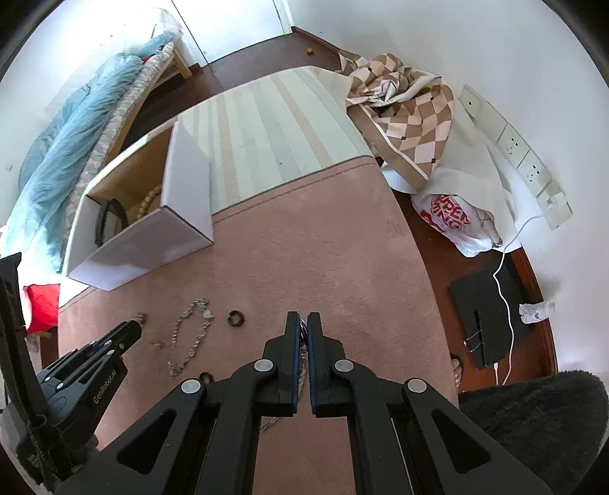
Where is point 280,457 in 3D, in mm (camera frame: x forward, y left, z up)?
(133, 17, -154)

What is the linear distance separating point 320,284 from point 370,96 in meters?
0.64

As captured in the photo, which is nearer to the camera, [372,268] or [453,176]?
[372,268]

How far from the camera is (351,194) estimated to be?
196mm

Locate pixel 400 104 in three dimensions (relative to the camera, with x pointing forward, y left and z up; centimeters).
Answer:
(53.3, -28.5, 45.1)

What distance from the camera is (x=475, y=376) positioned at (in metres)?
0.44

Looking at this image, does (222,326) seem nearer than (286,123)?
Yes

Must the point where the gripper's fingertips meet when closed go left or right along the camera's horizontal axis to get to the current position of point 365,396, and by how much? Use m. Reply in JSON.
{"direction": "right", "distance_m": 0.018}

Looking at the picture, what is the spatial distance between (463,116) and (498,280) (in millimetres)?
475

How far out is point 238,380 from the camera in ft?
0.23

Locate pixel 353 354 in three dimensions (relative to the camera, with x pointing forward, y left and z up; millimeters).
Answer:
(153, -36, -67)

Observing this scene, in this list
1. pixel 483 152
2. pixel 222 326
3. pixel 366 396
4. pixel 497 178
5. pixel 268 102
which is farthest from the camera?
pixel 483 152

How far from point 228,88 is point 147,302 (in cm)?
153.6

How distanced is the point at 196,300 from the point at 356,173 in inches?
7.29

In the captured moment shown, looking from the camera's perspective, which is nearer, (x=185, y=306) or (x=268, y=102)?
(x=185, y=306)

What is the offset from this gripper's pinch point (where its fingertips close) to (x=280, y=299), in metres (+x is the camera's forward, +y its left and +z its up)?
(0.048, 0.018, 0.006)

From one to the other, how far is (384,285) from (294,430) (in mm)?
129

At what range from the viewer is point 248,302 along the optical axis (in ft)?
0.60

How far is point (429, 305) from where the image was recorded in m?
0.15

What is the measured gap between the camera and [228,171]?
23.7 centimetres

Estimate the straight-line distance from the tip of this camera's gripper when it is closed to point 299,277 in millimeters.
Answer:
56

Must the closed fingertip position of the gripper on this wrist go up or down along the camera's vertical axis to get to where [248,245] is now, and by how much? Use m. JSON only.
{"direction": "up", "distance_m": 0.048}

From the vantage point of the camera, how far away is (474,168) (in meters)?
0.44

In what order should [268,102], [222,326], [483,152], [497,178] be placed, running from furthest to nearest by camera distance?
[483,152] → [497,178] → [268,102] → [222,326]

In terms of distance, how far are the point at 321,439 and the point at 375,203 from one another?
0.632 feet

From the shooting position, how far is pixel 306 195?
0.20 meters

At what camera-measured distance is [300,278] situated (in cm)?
18.0
